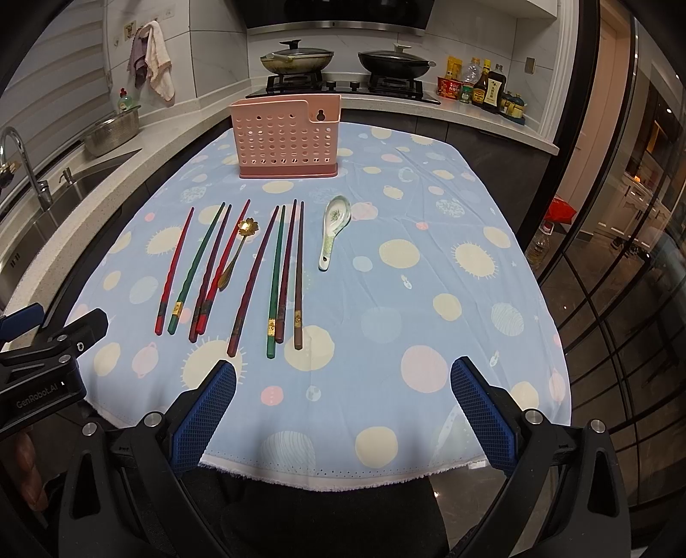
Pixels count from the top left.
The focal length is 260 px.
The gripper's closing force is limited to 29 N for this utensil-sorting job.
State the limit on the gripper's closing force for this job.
The gripper's closing force is limited to 29 N.
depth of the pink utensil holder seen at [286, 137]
~0.384m
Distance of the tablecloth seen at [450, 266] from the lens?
~0.315m
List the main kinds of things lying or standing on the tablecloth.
Chopsticks, spoons, pink basket
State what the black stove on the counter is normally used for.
It is normally used for heating and cooking food.
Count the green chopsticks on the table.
There are two green chopsticks on the table.
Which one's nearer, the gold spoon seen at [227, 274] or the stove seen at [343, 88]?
the gold spoon
